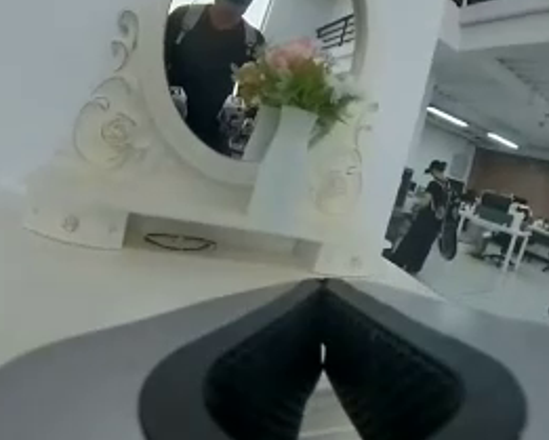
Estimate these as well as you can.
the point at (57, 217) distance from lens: 486 mm.
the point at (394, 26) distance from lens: 680 mm.
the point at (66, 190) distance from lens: 489 mm.
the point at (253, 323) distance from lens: 93 mm.
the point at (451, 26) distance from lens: 2288 mm.
